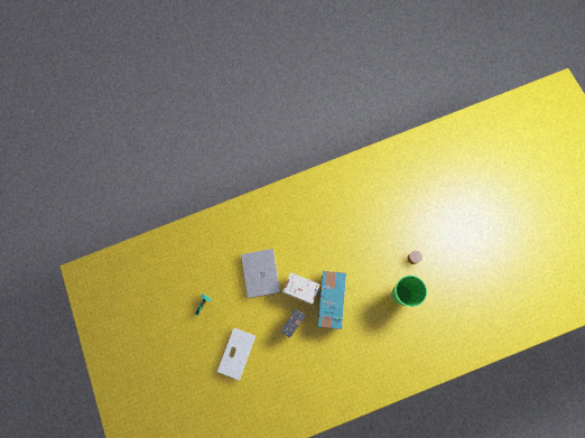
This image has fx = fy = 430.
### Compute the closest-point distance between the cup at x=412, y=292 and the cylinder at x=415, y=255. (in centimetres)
5.8

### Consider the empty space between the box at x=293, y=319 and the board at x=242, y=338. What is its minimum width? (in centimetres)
6.8

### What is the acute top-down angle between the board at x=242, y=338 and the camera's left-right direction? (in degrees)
70

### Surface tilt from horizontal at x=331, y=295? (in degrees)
0

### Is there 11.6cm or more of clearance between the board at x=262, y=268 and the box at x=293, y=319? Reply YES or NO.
NO

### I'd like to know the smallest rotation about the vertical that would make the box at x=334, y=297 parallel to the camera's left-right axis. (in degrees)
84

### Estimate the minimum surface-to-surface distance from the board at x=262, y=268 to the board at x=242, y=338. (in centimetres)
8.6

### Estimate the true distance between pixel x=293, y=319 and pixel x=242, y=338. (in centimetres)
14.6

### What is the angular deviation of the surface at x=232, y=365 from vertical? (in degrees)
90

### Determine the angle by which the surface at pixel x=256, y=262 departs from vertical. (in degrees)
90

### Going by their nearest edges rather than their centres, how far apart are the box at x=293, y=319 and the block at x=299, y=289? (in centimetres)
2.7

